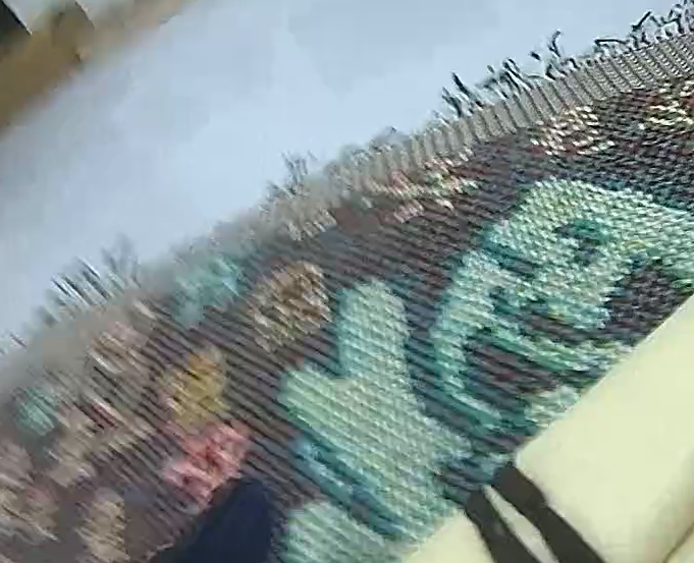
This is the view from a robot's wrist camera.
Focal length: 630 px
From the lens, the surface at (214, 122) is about 140 cm away.
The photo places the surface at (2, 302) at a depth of 150 cm.
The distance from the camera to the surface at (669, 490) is 8 cm.
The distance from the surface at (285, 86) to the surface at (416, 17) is 31 cm.
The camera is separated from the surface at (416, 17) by 126 cm.
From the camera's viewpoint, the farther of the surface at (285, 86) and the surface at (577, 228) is the surface at (285, 86).
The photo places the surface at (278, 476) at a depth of 15 cm.
